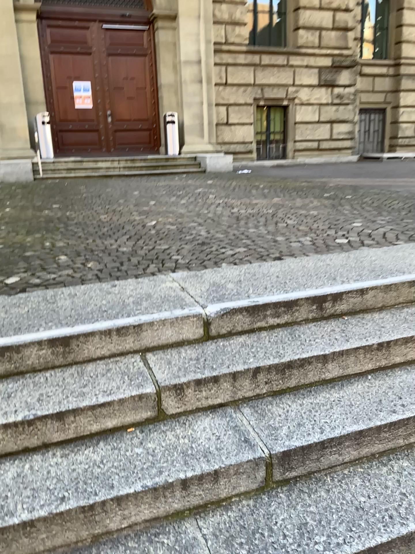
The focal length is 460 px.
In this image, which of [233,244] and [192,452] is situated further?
[233,244]

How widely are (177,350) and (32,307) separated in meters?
0.80

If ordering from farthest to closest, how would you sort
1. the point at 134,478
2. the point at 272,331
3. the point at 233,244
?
1. the point at 233,244
2. the point at 272,331
3. the point at 134,478

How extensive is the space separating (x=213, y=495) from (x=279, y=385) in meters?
0.56

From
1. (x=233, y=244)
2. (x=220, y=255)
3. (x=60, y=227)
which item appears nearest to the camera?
(x=220, y=255)

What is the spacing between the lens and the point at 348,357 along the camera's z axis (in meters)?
2.11

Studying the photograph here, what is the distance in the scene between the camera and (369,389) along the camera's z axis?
2.00 metres

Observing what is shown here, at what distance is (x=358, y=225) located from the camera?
4.06 m

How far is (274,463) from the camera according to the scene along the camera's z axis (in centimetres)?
167

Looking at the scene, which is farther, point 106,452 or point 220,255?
point 220,255

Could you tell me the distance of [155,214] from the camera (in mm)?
4883

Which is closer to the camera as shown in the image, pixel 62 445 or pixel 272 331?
pixel 62 445

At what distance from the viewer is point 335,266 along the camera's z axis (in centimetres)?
288

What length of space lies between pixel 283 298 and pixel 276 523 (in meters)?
1.07

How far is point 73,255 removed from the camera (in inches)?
133

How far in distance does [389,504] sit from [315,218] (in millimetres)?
3122

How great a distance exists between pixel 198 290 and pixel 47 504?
1.31 m

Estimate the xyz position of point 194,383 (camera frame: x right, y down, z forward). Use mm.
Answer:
(-49, 455, 1870)

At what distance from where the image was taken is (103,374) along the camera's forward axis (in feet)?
6.28

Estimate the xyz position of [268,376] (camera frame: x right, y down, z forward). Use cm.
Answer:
(26, 45, 197)

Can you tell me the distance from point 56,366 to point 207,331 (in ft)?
2.30

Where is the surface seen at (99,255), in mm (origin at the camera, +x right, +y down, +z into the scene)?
(-779, -113, 3346)

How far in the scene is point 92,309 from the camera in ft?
7.40
